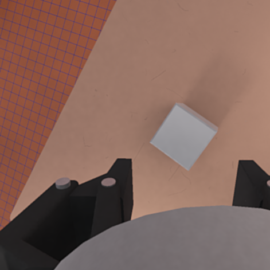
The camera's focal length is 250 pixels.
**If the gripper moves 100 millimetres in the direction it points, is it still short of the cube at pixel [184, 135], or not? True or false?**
false

